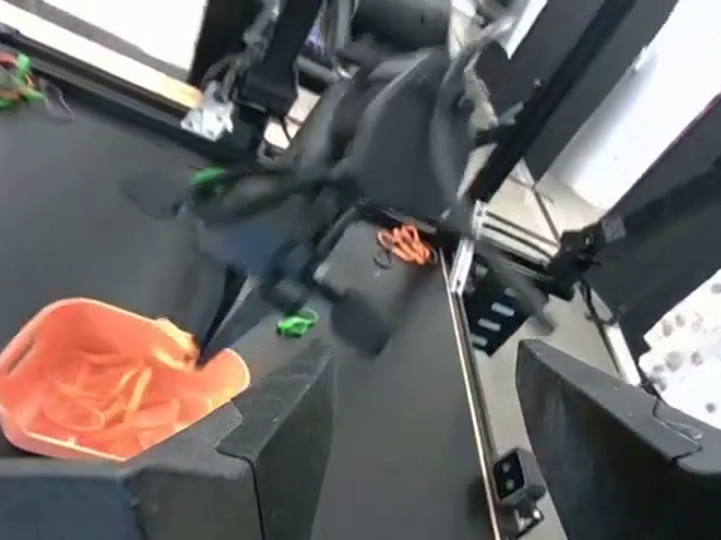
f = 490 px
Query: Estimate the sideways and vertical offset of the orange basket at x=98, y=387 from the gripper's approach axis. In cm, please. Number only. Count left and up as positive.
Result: 23, -16
